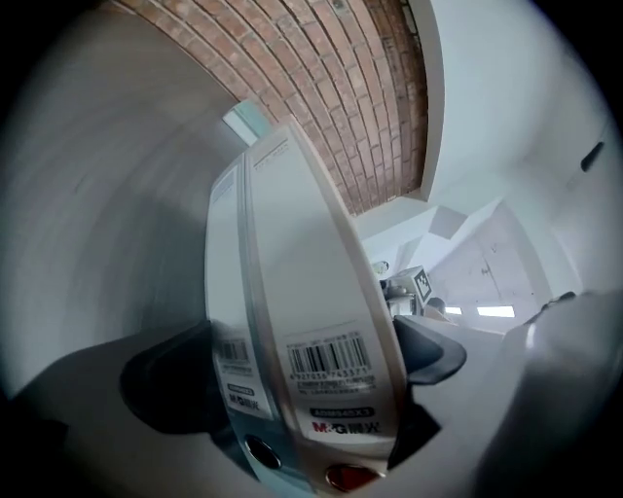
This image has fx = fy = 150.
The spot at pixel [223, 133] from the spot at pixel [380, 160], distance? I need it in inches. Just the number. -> 28.9
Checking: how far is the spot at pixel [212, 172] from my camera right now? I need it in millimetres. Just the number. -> 163
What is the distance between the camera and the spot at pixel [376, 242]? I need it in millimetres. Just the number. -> 1028
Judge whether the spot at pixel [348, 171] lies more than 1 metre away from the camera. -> no
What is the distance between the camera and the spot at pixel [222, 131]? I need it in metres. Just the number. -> 0.208
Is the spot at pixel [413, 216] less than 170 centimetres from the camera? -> yes
